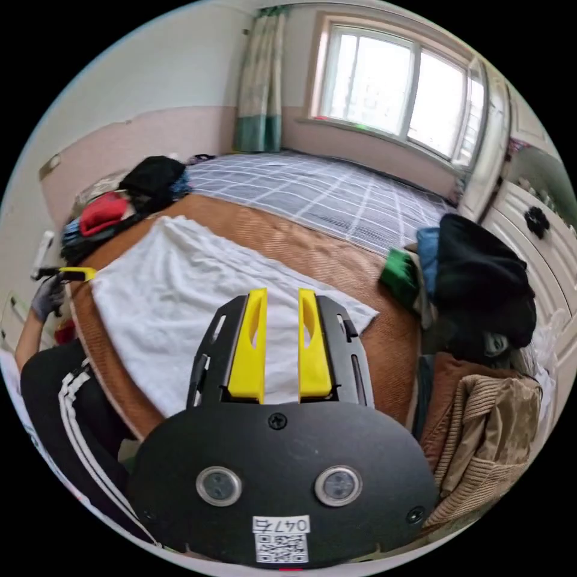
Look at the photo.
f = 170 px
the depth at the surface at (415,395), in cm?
I'd say 23.0 centimeters.
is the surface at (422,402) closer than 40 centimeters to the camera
Yes.
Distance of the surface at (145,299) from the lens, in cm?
Depth: 29.2 centimeters.
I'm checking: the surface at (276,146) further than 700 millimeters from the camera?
Yes.
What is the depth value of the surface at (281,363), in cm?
About 25.2 centimeters.
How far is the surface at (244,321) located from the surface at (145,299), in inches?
It comes to 14.1 inches.
